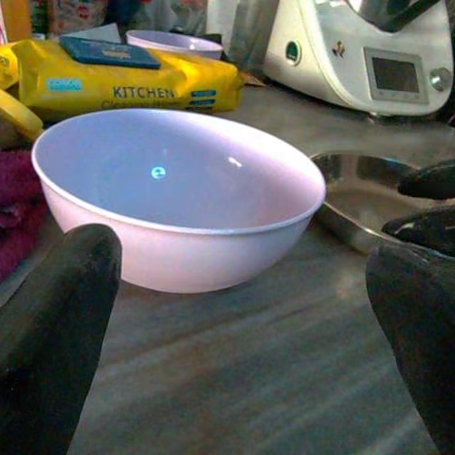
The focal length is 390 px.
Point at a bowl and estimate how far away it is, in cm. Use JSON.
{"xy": [208, 198], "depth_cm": 24.9}
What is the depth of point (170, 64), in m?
0.404
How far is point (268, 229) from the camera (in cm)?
14.4
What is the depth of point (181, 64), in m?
0.406
